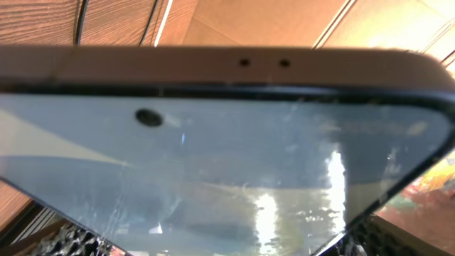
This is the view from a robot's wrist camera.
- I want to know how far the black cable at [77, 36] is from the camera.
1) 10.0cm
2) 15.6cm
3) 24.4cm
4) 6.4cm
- 3)
